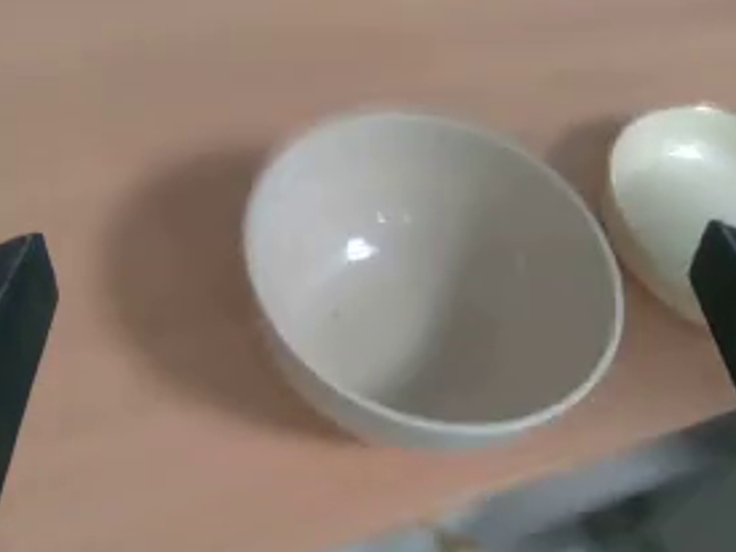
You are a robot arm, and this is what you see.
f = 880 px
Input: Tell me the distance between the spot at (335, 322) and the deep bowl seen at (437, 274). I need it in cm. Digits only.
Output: 5.3
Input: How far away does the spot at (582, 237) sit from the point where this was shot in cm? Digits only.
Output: 35.1
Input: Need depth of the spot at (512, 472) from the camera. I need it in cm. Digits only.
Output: 36.1
